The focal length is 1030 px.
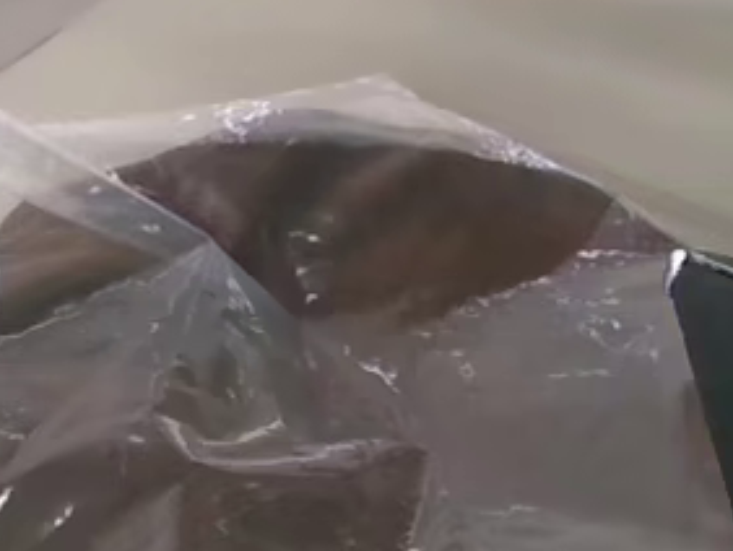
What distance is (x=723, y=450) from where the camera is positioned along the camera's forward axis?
0.319 feet

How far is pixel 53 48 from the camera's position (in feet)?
1.20

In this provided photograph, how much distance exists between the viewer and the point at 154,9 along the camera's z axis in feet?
1.31

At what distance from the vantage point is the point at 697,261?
103 millimetres

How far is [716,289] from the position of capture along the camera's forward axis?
100 millimetres

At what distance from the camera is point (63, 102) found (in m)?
0.34
